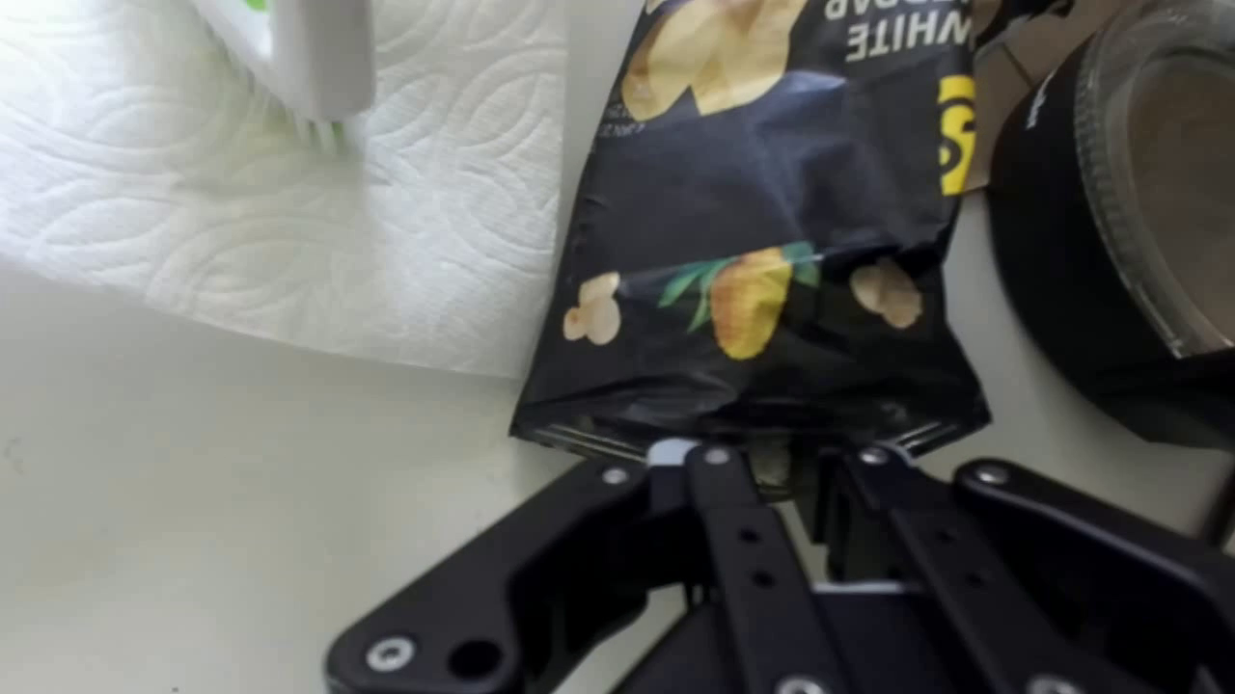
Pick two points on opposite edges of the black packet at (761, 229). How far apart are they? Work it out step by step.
Real size ≈ 7.4 cm
Opposite edges: (569, 229), (950, 229)
Apparent size = 950 - 569 = 381 px
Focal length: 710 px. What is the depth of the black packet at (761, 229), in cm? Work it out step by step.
Depth = focal length × real size / apparent size = 710 × 7.4 / 381 = 13.8 cm
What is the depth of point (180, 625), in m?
0.149
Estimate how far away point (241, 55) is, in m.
0.153
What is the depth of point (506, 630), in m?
0.089
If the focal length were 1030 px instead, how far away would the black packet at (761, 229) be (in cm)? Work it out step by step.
Depth = focal length × real size / apparent size = 1030 × 7.4 / 381 = 20.0 cm
